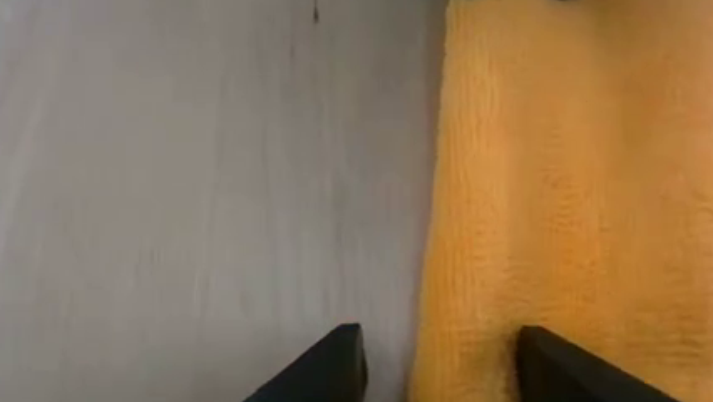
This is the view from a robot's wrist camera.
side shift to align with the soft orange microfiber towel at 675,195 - Right 5.5 cm.
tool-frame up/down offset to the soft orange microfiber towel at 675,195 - Up 2.9 cm.
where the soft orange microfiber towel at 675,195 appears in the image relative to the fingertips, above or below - Above.
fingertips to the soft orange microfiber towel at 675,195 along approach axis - 2.1 cm.
